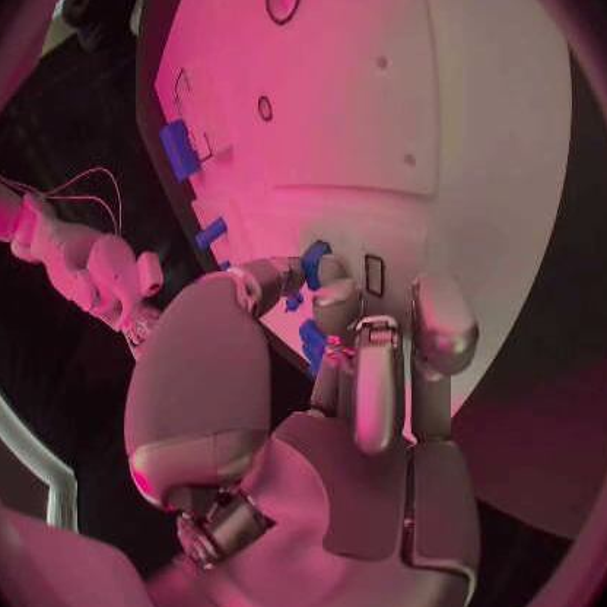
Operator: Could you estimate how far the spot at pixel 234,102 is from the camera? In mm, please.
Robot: 112 millimetres
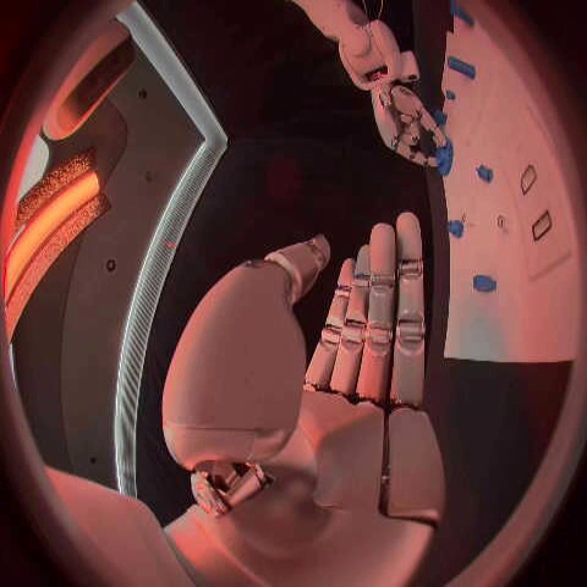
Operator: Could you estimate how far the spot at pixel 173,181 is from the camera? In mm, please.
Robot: 1271 millimetres
